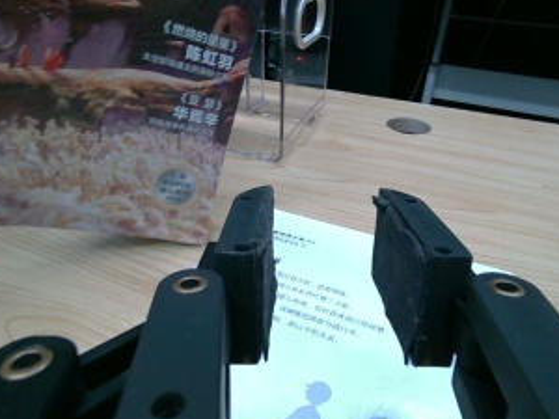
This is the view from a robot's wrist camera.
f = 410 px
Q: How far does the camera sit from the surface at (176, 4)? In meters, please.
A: 0.209 meters from the camera.
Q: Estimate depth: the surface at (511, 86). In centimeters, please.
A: About 165.4 centimeters.
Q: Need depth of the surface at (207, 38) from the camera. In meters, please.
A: Roughly 0.219 meters.
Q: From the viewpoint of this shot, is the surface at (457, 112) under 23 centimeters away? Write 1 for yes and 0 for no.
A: 0
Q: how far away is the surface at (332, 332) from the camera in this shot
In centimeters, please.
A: 16.5 centimeters or so.
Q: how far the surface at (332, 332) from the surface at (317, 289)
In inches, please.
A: Roughly 1.0 inches in a straight line.
